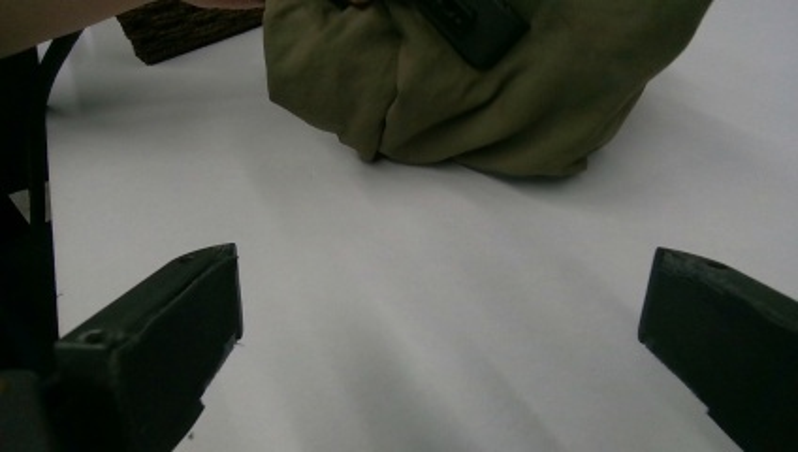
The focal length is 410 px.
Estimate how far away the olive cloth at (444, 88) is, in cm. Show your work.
Real size: about 15.1 cm
Opposite edges: (270, 88), (644, 88)
Size in the image = 644 - 270 = 374 px
Depth = focal length * real size / size in the image = 410 * 15.1 / 374 = 16.6 cm
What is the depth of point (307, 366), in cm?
15.2
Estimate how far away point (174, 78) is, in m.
0.321
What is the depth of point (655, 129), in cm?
21.0
